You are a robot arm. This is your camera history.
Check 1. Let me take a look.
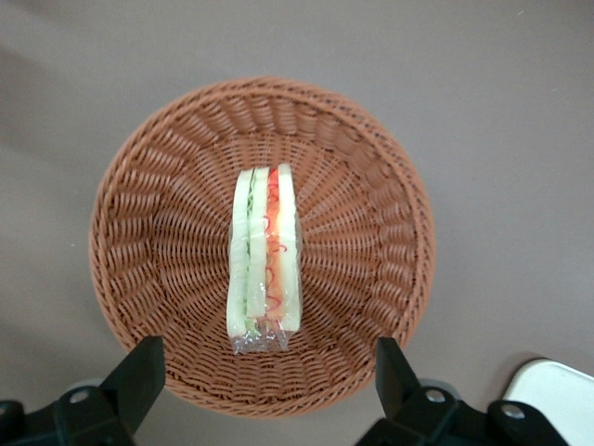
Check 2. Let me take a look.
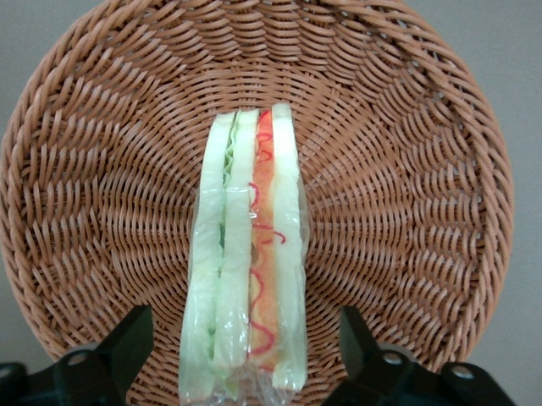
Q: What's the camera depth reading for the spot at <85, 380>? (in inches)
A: About 3.8 inches
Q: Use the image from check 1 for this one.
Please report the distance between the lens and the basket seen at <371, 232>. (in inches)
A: About 13.6 inches
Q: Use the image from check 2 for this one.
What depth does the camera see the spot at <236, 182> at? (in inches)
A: About 5.7 inches
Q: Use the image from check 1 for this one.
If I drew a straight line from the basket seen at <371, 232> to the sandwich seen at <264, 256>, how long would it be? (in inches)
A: About 5.2 inches
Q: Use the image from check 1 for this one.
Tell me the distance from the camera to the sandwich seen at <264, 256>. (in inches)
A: About 9.9 inches
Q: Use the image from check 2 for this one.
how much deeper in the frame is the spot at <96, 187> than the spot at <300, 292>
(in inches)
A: About 3.6 inches
